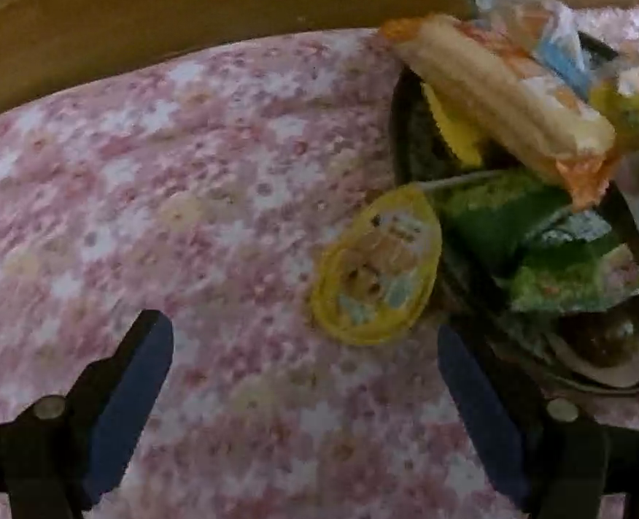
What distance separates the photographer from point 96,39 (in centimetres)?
12.8

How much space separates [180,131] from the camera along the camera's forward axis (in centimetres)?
14.7

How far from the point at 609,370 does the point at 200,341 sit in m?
0.132

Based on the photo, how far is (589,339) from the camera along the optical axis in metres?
0.128

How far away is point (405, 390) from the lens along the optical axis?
130 millimetres

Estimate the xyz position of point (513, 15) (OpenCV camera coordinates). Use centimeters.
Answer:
(7.3, -8.6, 13.4)

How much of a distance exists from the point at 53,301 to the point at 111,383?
0.208 ft

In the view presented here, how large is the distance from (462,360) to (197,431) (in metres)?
0.076

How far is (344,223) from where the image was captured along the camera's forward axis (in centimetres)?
14.8

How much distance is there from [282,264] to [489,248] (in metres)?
0.064

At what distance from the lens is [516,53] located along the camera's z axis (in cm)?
12.6

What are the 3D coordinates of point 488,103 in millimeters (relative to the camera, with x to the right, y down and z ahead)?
(51, -45, 121)

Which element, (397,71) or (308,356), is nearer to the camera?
(308,356)

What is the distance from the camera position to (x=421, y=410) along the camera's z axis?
0.127 metres

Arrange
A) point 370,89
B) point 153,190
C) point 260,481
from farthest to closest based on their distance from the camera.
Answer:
point 370,89, point 153,190, point 260,481

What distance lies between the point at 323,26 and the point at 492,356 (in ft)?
0.446

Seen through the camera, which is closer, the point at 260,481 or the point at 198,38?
the point at 260,481

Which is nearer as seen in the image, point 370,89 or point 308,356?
point 308,356

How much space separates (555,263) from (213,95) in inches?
4.97

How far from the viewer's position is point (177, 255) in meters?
0.137

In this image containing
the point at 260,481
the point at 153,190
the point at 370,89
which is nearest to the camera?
the point at 260,481

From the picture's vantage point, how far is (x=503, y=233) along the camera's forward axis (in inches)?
4.82

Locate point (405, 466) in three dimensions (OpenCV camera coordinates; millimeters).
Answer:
(25, 61, 120)
